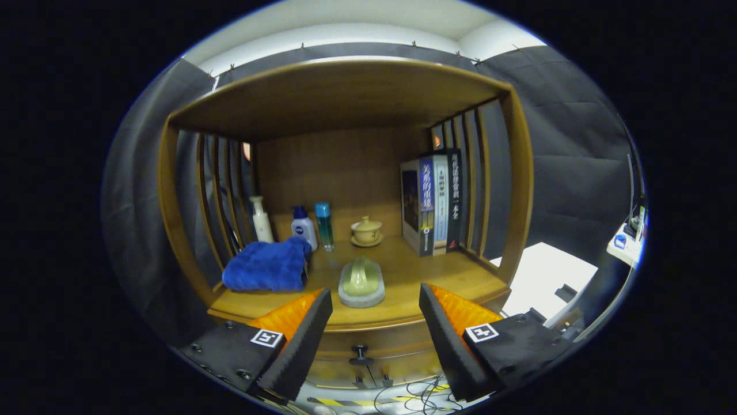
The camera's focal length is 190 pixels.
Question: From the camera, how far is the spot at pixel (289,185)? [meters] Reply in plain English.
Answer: The z-distance from the camera to the spot at pixel (289,185) is 0.497 m.

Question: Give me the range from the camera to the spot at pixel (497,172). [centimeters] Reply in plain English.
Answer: The spot at pixel (497,172) sits 57.4 cm from the camera.

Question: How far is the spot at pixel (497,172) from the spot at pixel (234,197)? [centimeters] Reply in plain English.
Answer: Between the spot at pixel (497,172) and the spot at pixel (234,197), the distance is 82.4 cm.

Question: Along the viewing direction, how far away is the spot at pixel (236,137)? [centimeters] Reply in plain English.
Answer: Relative to the camera, the spot at pixel (236,137) sits at a depth of 33.3 cm.

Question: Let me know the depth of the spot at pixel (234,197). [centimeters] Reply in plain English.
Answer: Looking through the camera, the spot at pixel (234,197) is about 35.3 cm away.

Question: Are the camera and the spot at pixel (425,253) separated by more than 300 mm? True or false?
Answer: true

